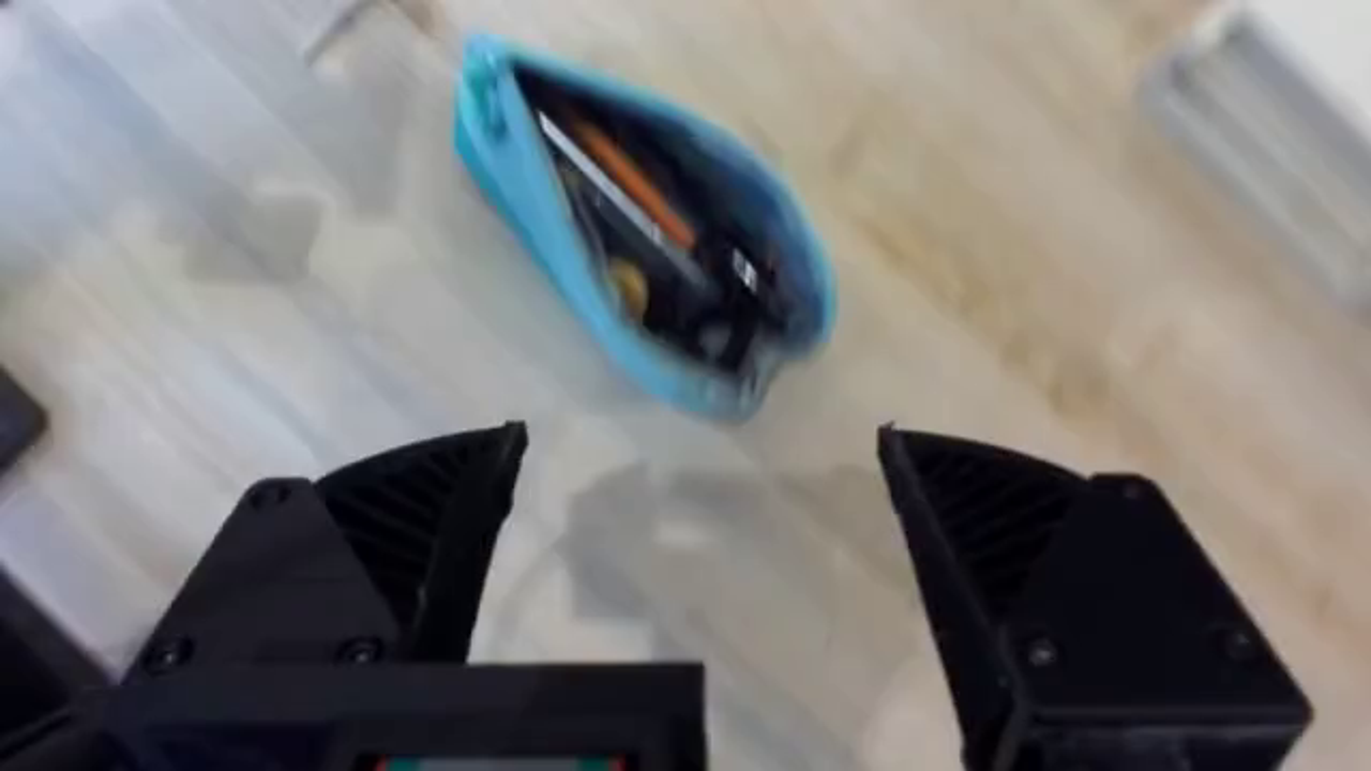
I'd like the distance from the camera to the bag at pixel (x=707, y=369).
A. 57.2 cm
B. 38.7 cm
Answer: B. 38.7 cm
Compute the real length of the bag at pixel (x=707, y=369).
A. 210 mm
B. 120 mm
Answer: A. 210 mm
